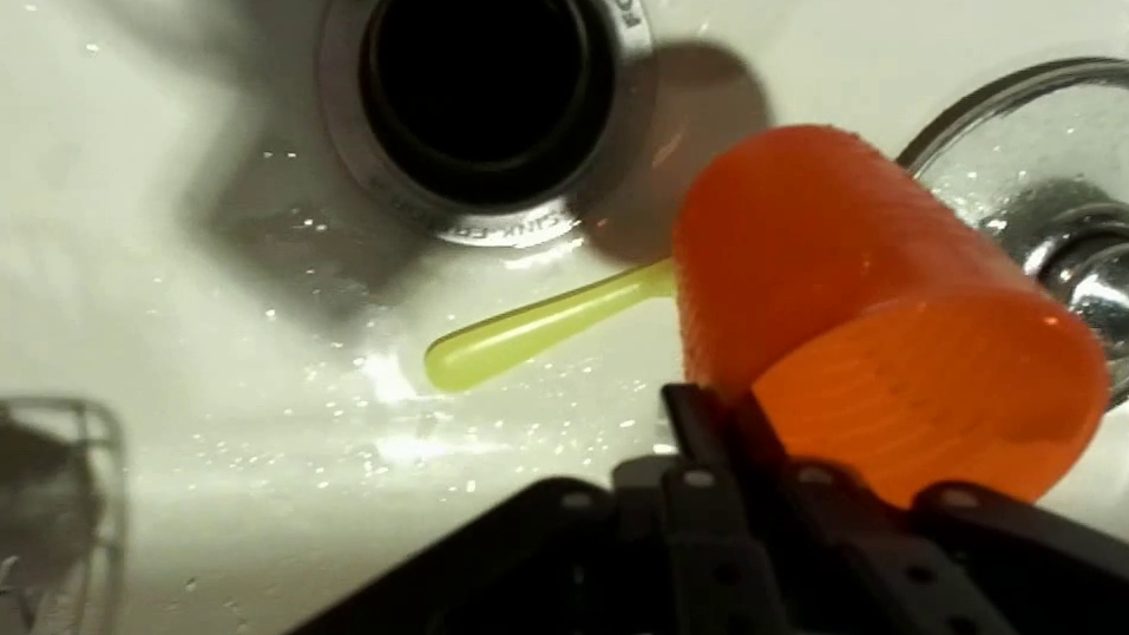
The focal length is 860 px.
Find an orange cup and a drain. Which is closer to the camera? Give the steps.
Orange cup: at (992, 401), depth: about 17.5 cm
Drain: at (484, 51), depth: about 29.5 cm
Comparison: 17.5 < 29.5
Answer: orange cup
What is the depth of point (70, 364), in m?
0.308
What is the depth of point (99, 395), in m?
0.316
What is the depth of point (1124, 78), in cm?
30.8
